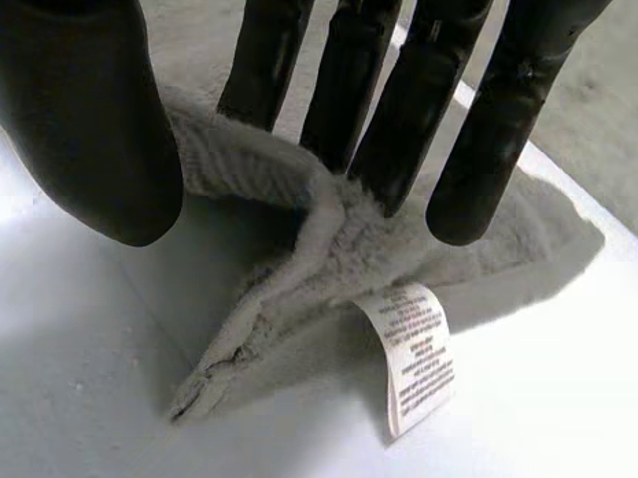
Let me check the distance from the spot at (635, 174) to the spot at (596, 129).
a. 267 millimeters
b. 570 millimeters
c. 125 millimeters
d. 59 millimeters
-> d
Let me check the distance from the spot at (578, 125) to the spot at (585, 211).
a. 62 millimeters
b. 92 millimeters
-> b
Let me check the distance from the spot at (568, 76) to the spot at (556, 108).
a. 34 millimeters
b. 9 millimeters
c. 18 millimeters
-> a
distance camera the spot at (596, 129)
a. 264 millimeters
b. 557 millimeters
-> b
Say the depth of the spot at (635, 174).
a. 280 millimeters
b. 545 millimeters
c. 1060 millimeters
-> b
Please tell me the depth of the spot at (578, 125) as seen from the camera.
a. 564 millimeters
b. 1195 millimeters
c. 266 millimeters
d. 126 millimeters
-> a
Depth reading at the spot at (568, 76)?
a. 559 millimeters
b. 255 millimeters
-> a
